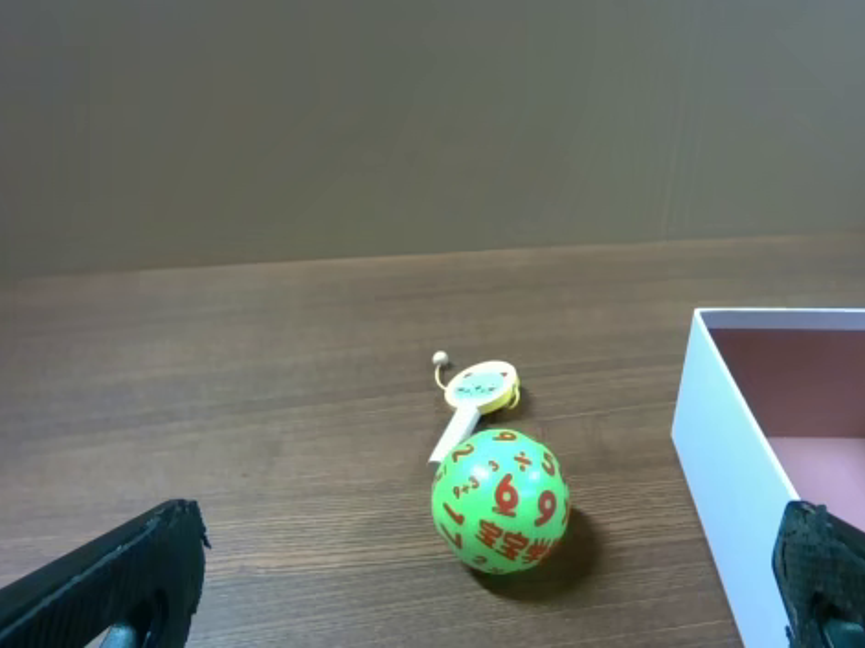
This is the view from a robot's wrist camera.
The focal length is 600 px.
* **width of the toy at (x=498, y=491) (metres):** 0.06
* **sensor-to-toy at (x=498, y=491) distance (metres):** 0.26
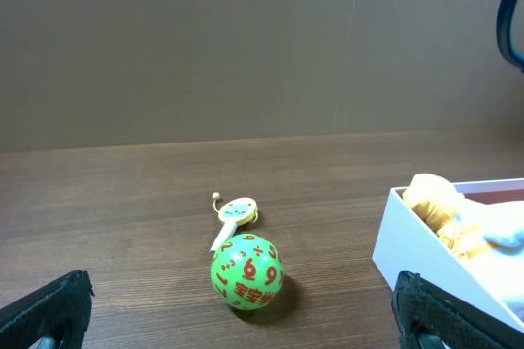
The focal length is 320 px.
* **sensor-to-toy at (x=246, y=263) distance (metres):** 0.26
